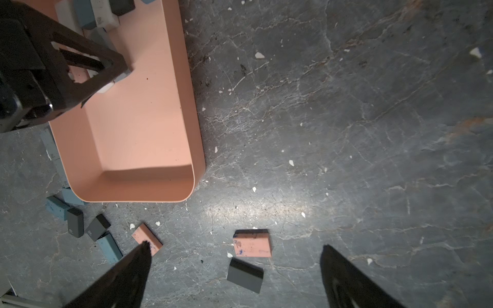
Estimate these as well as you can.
### Quick one: in the image, is the black block at 245,275 down or up from the black eraser at 74,213?
down

### What lateral direction should the gripper take to retreat from the pink eraser at 142,234?
right

### Relative to the black eraser at 74,213, where is the pink eraser at 142,234 along the camera's left/right, up/down and forward/back axes? Report lengths in centimeters.
13.6 cm right, 1.7 cm down, 3.7 cm back

### Locate the black block at 245,275 first; is the pink eraser at 142,234 on its left or right side in the image?
left

